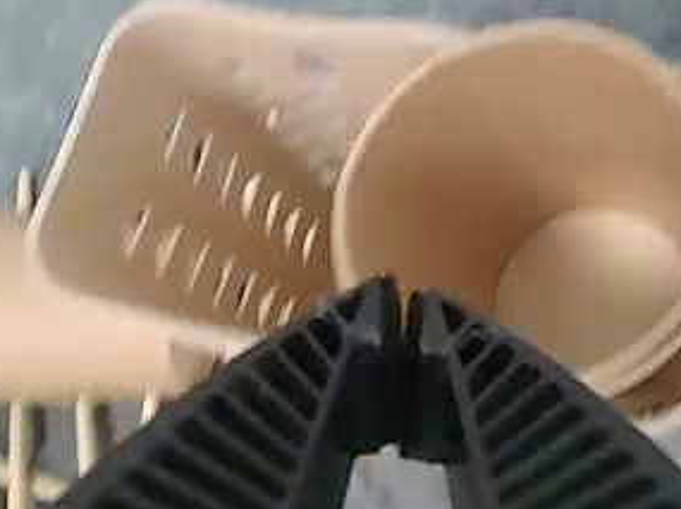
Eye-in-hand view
camera proximity the basket at (178, 182) vs pixel (230, 431): Pixel (230, 431)
deeper object, pixel (113, 383) vs pixel (318, 125): Pixel (113, 383)
camera depth of pixel (397, 197): 23.1 cm
depth at pixel (168, 39): 25.8 cm
distance between pixel (244, 390) and the basket at (178, 182): 16.5 cm
pixel (244, 390) depth: 11.5 cm
pixel (491, 10) z distance from camera: 40.5 cm
